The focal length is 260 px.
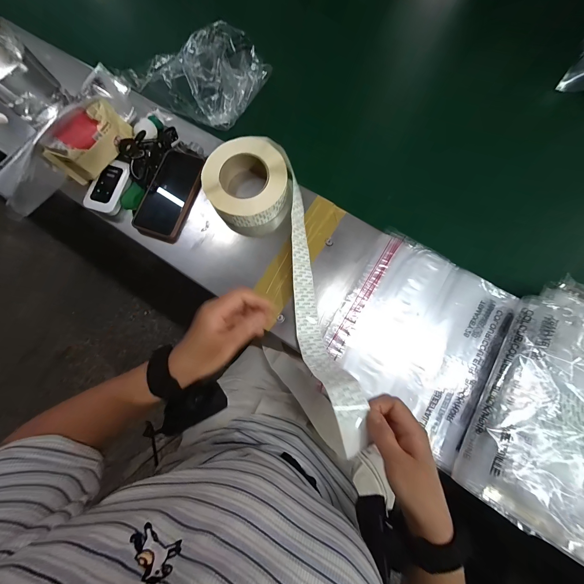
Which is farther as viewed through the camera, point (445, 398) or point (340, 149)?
point (340, 149)

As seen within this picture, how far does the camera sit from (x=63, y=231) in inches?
52.33

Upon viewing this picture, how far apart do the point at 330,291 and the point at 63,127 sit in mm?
501

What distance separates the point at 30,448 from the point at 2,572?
5.64 inches

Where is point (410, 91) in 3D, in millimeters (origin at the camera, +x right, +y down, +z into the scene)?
(444, -752, 960)

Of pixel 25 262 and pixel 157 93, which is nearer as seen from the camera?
pixel 157 93

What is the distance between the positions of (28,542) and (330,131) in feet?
4.266

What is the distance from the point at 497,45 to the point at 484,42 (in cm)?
4.4

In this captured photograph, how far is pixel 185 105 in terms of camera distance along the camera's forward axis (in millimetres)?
463

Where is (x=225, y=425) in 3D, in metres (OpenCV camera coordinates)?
(-0.110, 0.221, 0.424)

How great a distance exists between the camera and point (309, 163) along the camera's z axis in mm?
1150

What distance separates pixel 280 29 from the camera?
2.818 feet

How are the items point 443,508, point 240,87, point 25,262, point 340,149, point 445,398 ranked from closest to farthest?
point 443,508 → point 445,398 → point 240,87 → point 340,149 → point 25,262

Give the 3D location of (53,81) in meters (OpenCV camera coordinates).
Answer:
(-0.443, -0.390, 0.475)

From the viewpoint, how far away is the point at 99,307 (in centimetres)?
116.0

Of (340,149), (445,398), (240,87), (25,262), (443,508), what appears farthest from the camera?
(25,262)

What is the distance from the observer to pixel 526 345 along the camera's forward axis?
0.349 m

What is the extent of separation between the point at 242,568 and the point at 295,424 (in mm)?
249

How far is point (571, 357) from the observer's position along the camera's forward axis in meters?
0.332

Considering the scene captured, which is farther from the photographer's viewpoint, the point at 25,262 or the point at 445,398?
the point at 25,262

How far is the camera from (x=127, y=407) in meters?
0.297

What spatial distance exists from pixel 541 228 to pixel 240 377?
844 millimetres

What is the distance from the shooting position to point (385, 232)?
432 mm
